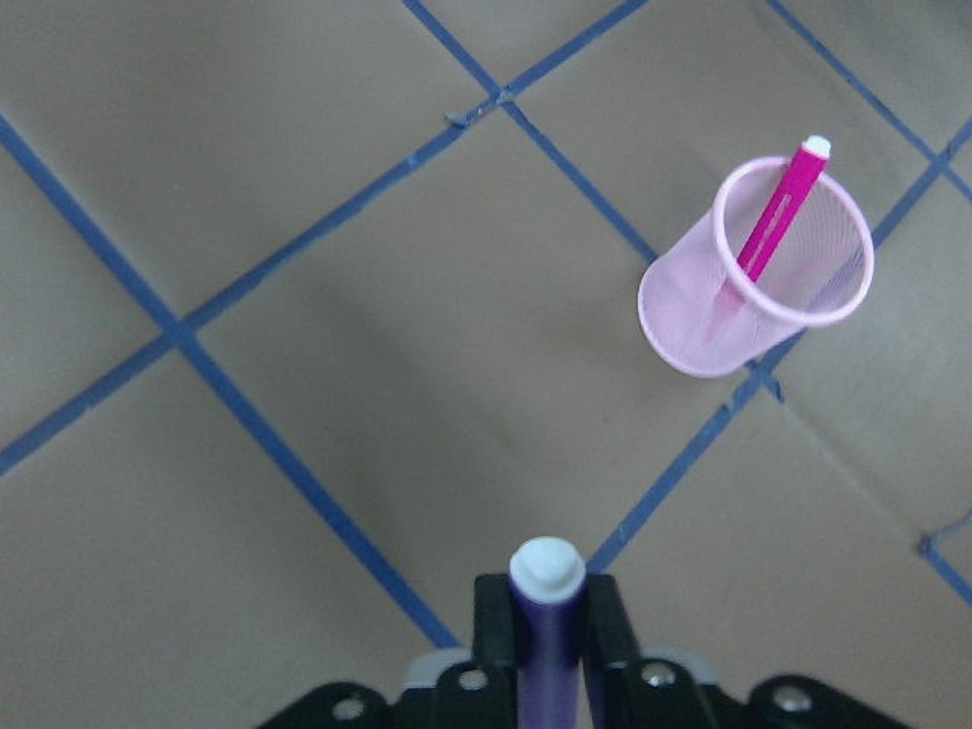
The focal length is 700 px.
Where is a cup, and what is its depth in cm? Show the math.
Pixel: (710, 319)
Edge pixels: (670, 363), (843, 190)
Span in pixels = √((843 − 670)² + (363 − 190)²) = 245 px
Actual span ≈ 13.0 cm
Depth = focal length × actual span / span in pixels = 700 × 13.0 / 245 = 37.1 cm
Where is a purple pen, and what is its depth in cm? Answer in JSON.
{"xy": [549, 570], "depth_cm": 14.6}
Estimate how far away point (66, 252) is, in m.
0.370
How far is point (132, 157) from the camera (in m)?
0.394
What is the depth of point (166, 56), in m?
0.416
